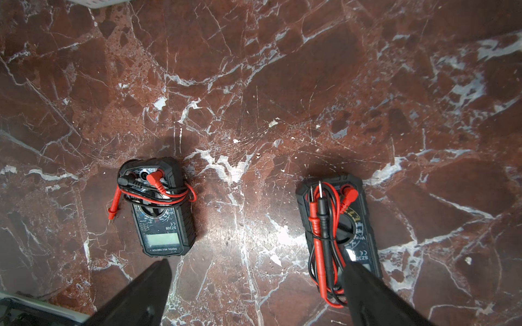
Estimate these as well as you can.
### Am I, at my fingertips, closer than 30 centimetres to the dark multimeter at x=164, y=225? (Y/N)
Y

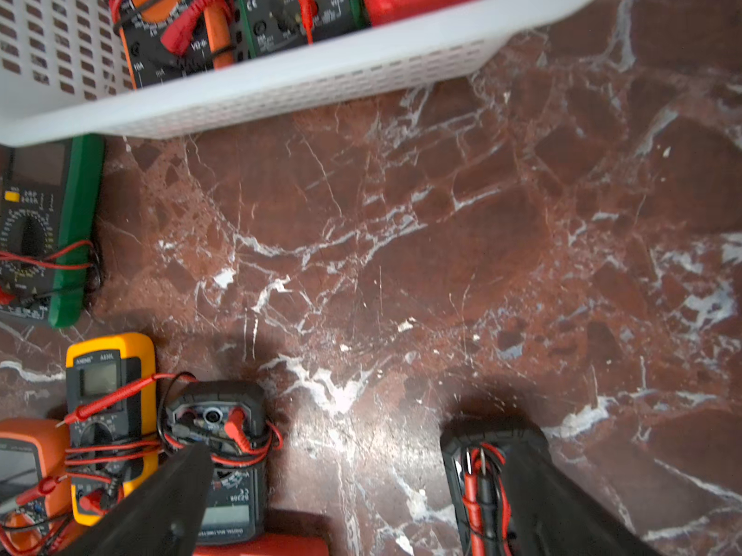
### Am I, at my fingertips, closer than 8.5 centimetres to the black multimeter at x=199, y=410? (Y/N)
N

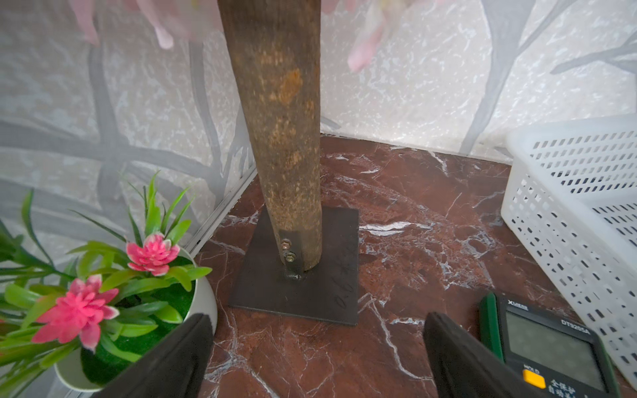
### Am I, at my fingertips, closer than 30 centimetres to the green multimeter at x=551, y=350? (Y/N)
Y

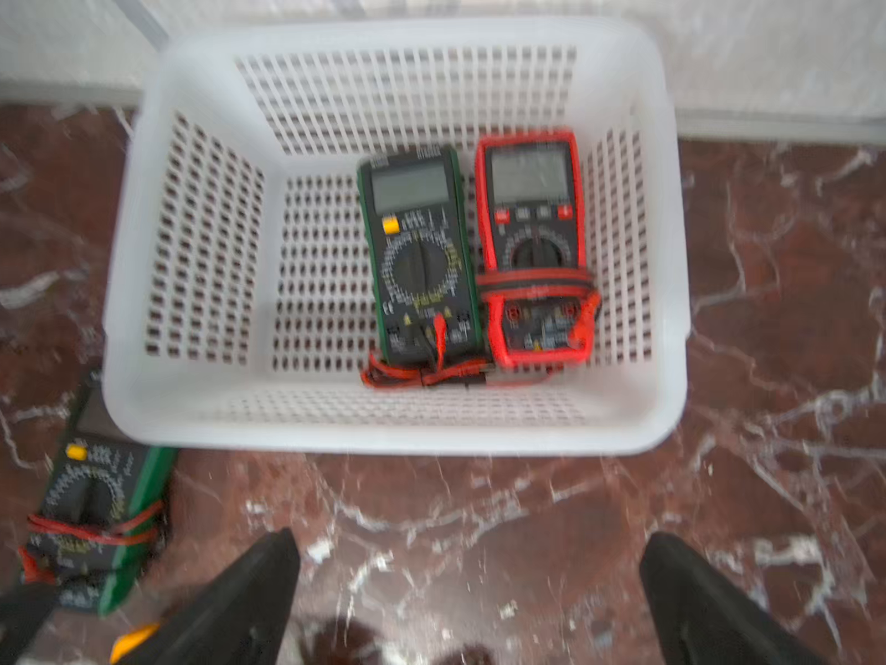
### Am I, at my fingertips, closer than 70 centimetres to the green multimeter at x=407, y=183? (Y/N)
Y

